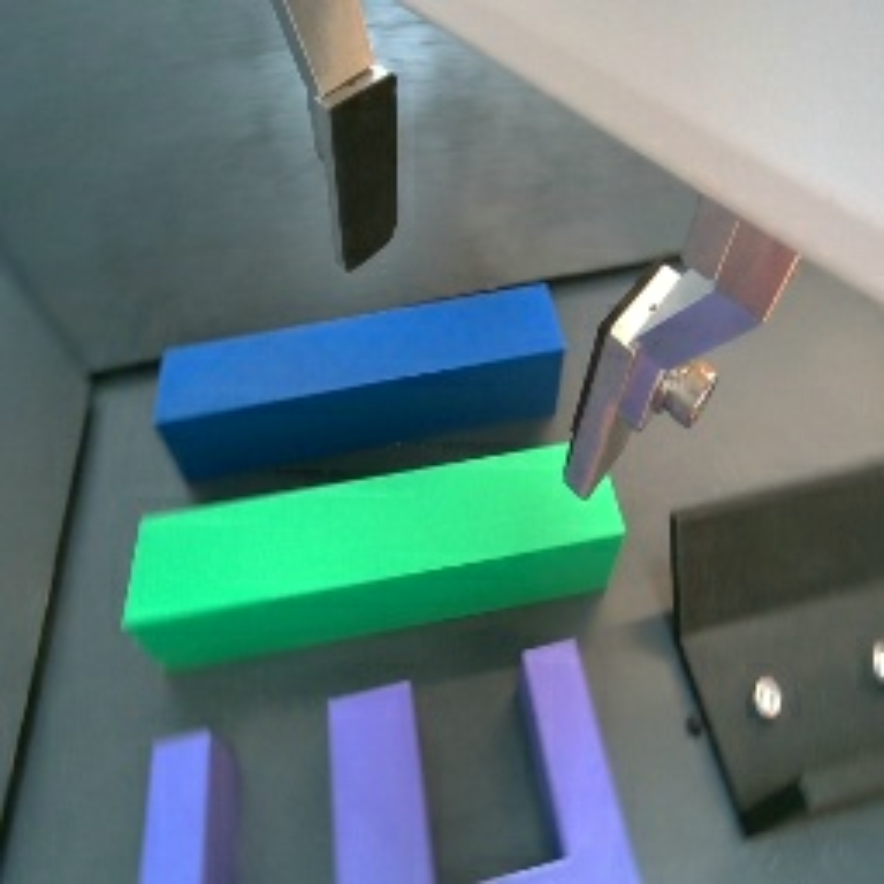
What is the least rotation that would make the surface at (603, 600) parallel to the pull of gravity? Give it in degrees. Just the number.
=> 90
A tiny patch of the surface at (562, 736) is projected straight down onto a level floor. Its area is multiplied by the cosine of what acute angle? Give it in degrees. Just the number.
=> 1
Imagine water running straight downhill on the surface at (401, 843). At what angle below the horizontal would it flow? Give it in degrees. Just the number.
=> 1
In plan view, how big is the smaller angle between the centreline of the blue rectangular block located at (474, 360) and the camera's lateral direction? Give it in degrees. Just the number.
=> 9
